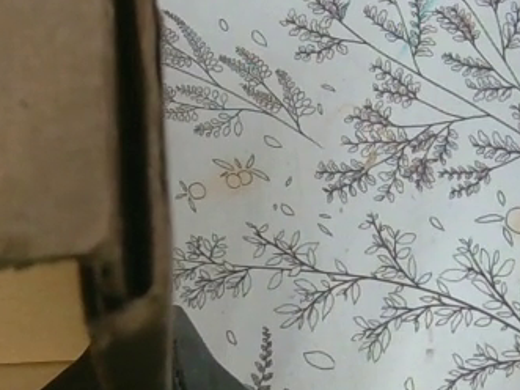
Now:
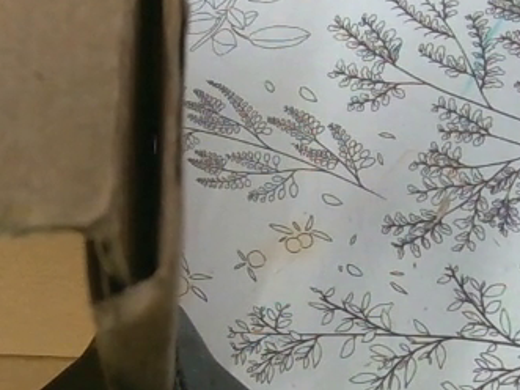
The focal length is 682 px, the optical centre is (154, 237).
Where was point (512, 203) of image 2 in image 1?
[429, 163]
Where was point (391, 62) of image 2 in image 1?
[339, 18]
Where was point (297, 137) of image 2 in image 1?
[246, 78]
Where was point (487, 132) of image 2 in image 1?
[415, 96]
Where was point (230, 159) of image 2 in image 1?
[179, 91]
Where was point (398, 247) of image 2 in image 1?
[328, 192]
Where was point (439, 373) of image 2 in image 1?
[352, 308]
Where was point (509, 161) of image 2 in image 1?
[430, 124]
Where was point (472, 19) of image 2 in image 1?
out of view
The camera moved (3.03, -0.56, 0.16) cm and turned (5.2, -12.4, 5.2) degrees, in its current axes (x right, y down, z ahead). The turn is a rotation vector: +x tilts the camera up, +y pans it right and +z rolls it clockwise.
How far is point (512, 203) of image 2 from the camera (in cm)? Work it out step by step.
Same point in image 1: (429, 163)
Lens distortion: small
Corrected for the turn = (429, 163) rotated by (-5.2, 12.4, -5.2) degrees = (611, 186)
Disparity in x = 611 - 512 = 99 px
Pixels from centre = 611 - 154 = 457 px
Depth = (focal length * move right - pixels from centre * move ahead) / disparity = (682 * 3.03 - 457 * 0.16) / 99 = (2066.46 - 73.12) / 99 = 1993.34 / 99 = 20.1 cm
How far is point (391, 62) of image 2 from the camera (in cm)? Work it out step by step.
Same point in image 1: (339, 18)
Lens distortion: small
Corrected for the turn = (339, 18) rotated by (-5.2, 12.4, -5.2) degrees = (482, 46)
Disparity in x = 482 - 391 = 91 px
Pixels from centre = 482 - 154 = 328 px
Depth = (focal length * move right - pixels from centre * move ahead) / disparity = (682 * 3.03 - 328 * 0.16) / 91 = (2066.46 - 52.48) / 91 = 2013.98 / 91 = 22.1 cm
